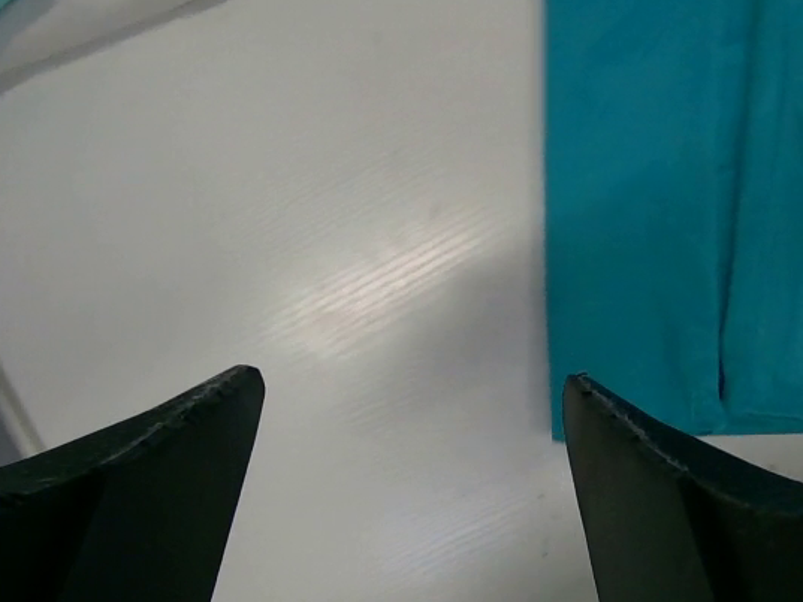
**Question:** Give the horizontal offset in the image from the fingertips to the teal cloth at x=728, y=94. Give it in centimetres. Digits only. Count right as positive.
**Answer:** 17.0

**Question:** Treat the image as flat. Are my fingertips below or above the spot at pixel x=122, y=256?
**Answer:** below

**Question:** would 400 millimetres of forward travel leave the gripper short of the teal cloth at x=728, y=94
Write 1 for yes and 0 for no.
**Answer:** 0

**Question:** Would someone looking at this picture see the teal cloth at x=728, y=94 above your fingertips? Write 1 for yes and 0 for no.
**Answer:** 1

